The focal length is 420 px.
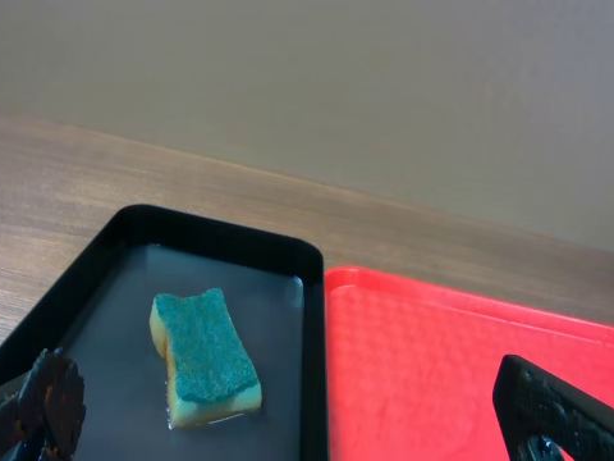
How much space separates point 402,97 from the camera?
22.13 inches

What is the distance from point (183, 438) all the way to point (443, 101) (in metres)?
0.509

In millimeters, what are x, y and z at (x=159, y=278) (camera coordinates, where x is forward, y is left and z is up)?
(352, 127, -41)

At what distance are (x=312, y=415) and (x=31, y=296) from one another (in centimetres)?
22.6

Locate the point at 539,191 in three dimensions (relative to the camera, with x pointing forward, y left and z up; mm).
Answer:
(637, -348, 58)

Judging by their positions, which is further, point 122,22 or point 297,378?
point 122,22

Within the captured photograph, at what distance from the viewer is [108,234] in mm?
335

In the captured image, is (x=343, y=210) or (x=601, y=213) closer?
(x=343, y=210)

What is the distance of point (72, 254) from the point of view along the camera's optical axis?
0.352m

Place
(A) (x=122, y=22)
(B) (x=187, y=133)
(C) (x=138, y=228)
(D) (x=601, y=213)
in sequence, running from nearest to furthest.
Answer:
(C) (x=138, y=228), (A) (x=122, y=22), (B) (x=187, y=133), (D) (x=601, y=213)

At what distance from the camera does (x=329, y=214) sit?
540 mm

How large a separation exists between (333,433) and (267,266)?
0.548 ft

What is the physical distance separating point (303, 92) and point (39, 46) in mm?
350

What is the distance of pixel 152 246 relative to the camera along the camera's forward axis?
15.19 inches

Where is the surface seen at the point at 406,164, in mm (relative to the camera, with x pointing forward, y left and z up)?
(611, -143, 96)

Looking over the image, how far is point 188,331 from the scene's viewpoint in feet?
0.908

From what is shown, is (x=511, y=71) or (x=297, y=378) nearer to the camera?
(x=297, y=378)

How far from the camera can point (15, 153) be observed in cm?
47.4

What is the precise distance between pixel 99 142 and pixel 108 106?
53mm

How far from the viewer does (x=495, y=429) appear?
308 millimetres

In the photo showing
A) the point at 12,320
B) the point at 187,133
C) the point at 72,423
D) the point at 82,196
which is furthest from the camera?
the point at 187,133

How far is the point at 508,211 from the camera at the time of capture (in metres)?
0.654

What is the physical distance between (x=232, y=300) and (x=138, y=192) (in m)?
0.202
